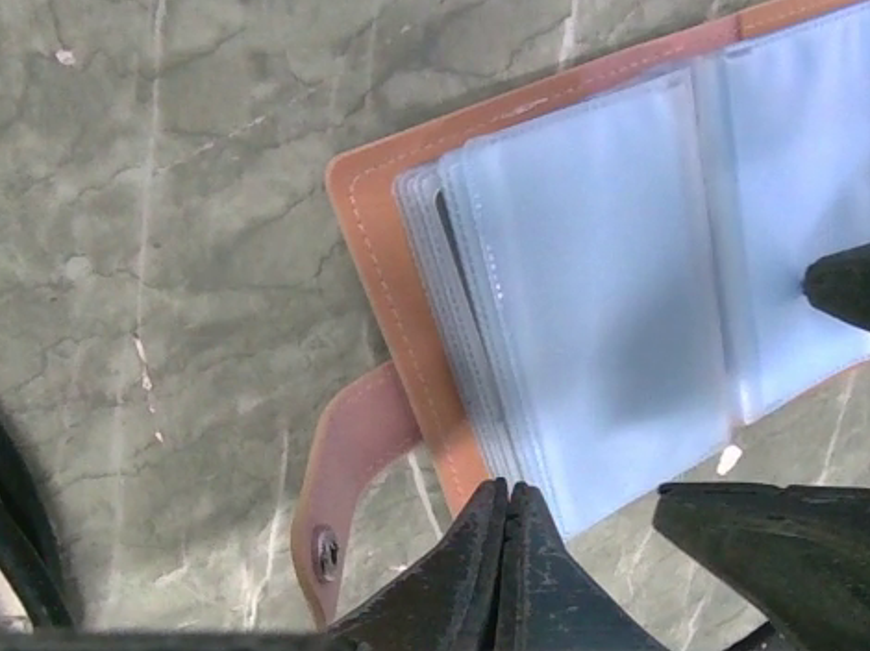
does the gripper need to shift left to line up with the wallet at pixel (589,224)
Return JSON.
Answer:
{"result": false}
Is the gripper pointing at the brown strap at pixel (365,435) tightly enough, meaning within 0.02 m? Return JSON.
Answer:
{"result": false}
I need the approach-axis distance from the fingertips to the wallet at pixel (589,224). Measure in metres. Return JSON.
Answer:
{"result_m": 0.055}
Approach-axis distance from fingertips to the brown strap at pixel (365,435), please. Measure in metres. Return JSON.
Answer:
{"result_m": 0.020}
